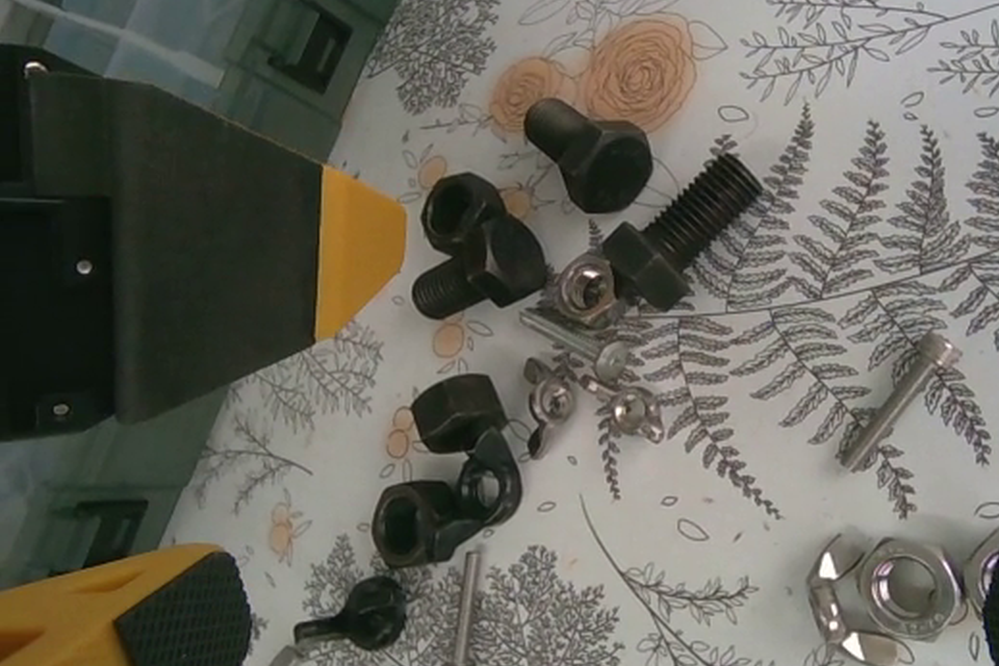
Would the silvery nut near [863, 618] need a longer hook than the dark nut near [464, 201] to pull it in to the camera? No
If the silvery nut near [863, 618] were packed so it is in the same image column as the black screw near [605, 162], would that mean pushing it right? No
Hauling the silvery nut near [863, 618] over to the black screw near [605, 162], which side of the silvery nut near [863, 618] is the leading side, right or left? Left
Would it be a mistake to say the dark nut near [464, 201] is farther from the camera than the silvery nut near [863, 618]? No
